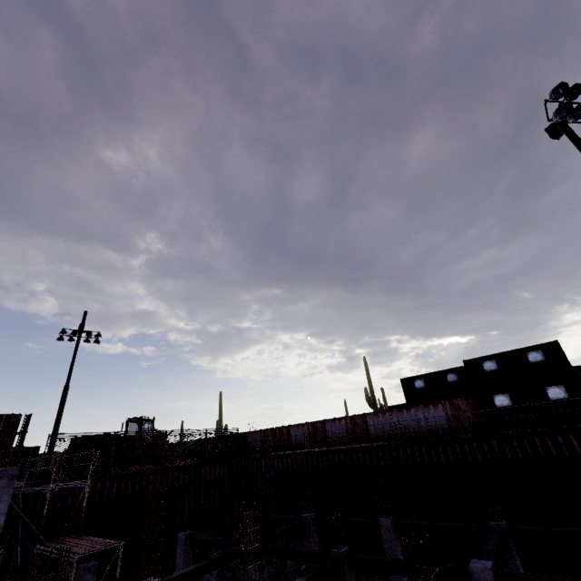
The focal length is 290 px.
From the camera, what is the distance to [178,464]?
23734 millimetres

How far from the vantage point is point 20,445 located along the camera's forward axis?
29.6ft

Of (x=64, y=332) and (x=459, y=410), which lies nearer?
(x=459, y=410)

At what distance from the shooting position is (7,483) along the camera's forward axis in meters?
8.38

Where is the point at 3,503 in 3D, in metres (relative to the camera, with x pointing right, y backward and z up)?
(-8.10, -8.19, -6.00)

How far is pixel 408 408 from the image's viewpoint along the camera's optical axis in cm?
2230

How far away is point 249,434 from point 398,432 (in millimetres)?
16911

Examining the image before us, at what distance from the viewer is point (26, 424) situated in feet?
30.5

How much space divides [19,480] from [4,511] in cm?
2163

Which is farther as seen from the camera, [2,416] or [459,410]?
[2,416]

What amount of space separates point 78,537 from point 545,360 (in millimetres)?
28398

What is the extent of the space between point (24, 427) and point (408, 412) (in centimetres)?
2233

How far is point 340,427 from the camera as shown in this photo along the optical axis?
2506 cm

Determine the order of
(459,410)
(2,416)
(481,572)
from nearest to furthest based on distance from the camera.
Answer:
(481,572) → (459,410) → (2,416)

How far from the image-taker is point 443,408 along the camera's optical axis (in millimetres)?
20922

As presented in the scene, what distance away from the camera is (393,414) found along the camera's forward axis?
2283 cm

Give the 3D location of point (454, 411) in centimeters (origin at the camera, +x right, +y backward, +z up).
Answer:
(1153, -2044, -853)

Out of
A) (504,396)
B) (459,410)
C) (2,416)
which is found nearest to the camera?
(504,396)

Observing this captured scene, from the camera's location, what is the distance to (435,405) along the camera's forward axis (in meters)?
21.3

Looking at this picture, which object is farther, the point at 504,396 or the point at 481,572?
the point at 504,396

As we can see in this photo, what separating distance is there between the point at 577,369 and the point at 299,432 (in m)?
30.7

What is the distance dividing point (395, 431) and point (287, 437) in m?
10.6

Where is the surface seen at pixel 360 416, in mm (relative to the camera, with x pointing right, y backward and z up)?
(5892, -24328, -10530)
